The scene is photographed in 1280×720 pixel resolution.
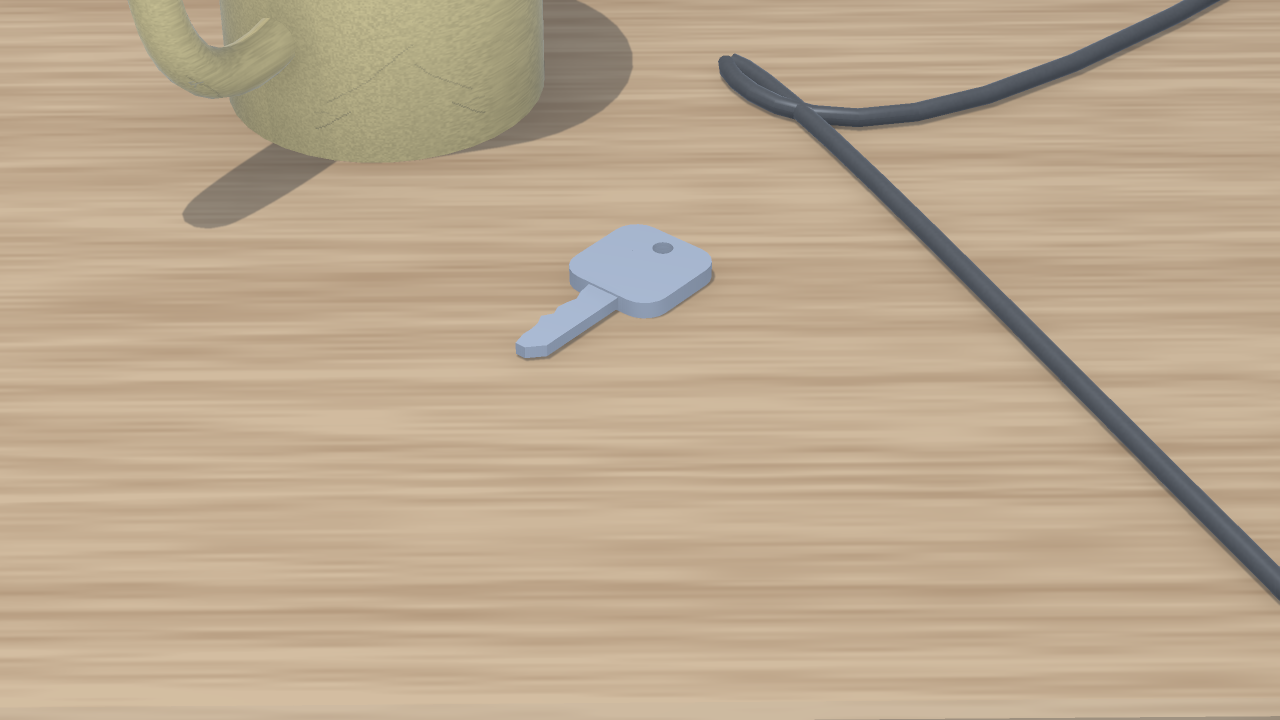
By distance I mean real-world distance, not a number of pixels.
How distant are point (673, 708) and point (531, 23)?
18.5cm

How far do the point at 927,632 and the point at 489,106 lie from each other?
0.558 feet

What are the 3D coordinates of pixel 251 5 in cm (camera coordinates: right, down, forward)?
(-7.6, -7.0, 55.1)

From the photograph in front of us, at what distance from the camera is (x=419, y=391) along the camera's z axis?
0.498 m

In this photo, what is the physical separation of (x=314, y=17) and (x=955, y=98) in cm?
13.2

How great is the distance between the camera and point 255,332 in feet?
1.682

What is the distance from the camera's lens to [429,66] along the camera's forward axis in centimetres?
55.0

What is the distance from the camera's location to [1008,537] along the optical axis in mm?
464

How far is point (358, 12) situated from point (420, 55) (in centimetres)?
1.6

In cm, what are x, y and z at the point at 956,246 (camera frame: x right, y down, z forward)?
(6.0, -2.1, 52.9)

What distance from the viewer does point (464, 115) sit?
1.839 feet

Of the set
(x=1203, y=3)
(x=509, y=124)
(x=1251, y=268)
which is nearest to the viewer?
(x=1251, y=268)

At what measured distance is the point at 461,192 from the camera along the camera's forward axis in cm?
55.2

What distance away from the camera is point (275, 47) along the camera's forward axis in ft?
1.789

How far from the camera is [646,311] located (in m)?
0.515

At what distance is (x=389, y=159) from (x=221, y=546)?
123 mm

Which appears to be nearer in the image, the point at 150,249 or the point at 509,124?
the point at 150,249

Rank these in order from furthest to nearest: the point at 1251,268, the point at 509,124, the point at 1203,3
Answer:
the point at 1203,3, the point at 509,124, the point at 1251,268

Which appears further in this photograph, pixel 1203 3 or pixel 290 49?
pixel 1203 3

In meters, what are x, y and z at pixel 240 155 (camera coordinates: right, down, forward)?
(-0.080, -0.041, 0.563)

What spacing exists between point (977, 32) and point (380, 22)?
13.8cm

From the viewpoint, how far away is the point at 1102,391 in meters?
0.491
